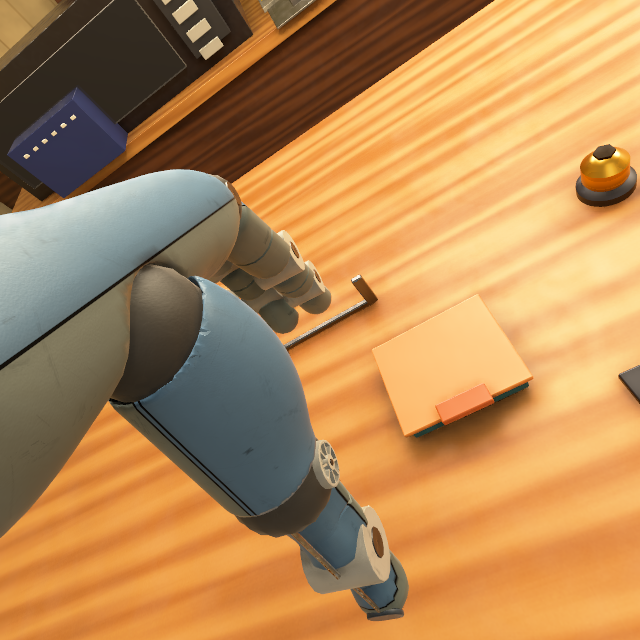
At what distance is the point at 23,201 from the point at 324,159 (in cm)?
148.5

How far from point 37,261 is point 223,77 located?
4.802 feet

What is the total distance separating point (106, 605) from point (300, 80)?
1.44m

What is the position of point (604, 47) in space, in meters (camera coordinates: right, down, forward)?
(0.381, -0.365, 0.589)

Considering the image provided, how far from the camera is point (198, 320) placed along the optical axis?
0.12m

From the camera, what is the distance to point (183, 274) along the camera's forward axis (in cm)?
13.4

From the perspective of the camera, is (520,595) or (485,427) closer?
(520,595)

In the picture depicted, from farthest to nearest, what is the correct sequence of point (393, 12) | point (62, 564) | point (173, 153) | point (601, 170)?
point (173, 153) → point (393, 12) → point (62, 564) → point (601, 170)

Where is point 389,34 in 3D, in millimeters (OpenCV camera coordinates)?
(218, -896, 1378)

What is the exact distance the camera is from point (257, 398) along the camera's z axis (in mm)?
124

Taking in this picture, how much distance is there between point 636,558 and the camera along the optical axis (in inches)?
12.52

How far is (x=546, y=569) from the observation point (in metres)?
0.34

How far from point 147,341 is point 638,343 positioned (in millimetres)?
429

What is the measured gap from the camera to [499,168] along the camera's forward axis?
0.57 metres

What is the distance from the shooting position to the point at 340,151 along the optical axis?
2.555 feet

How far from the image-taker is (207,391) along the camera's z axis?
11.5cm

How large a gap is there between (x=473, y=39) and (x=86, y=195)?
83.7cm

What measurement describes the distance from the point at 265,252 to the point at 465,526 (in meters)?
0.31

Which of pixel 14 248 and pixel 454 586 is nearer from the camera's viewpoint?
pixel 14 248

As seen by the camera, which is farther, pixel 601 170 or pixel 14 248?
pixel 601 170

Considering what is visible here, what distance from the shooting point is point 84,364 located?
8.8 centimetres

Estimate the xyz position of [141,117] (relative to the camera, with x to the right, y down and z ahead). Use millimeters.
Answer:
(-586, -664, 1442)

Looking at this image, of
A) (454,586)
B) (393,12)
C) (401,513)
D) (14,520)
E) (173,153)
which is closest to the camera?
(14,520)
